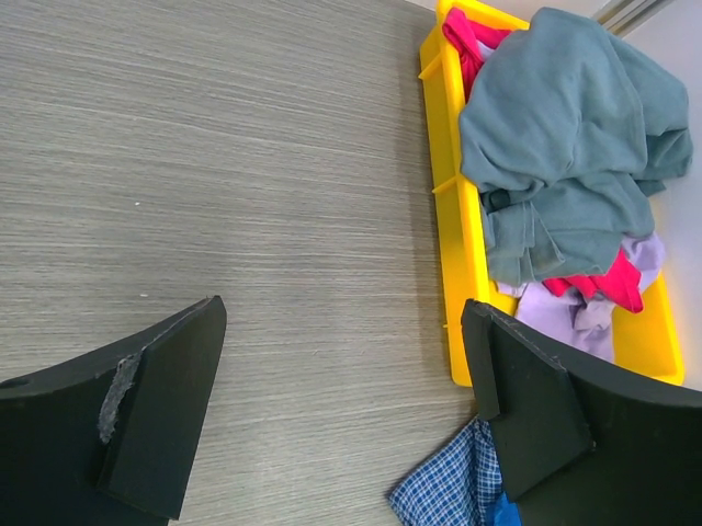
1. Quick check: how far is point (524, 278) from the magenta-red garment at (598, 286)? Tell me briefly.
About 0.072 m, straight-line.
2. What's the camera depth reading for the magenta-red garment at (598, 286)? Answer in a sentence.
The camera is 0.400 m from the magenta-red garment at (598, 286).
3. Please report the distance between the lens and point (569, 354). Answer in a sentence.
That's 0.097 m.
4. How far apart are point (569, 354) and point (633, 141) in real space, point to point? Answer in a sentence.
My estimate is 0.350 m.
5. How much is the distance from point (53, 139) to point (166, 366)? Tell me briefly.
Around 0.257 m, point to point.
